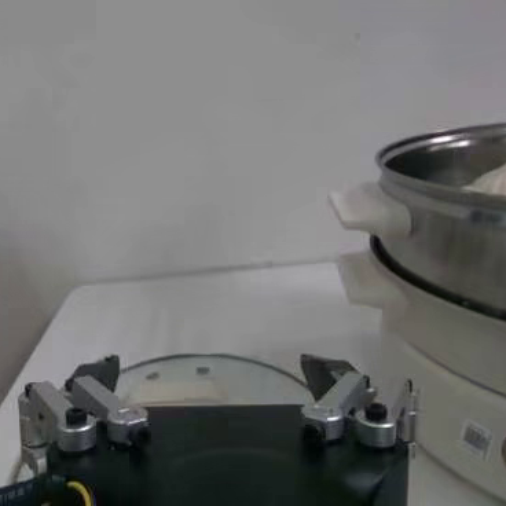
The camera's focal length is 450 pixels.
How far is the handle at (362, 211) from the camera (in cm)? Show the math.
Physical span ≈ 5.1 cm
Endpoints: (334, 211), (409, 211)
Span in the image = 409 − 334 = 75 px
Depth = focal length × physical span / span in the image = 450 × 5.1 / 75 = 30.6 cm
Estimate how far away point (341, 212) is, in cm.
33.7
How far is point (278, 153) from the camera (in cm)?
65.6
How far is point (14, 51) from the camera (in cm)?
61.3
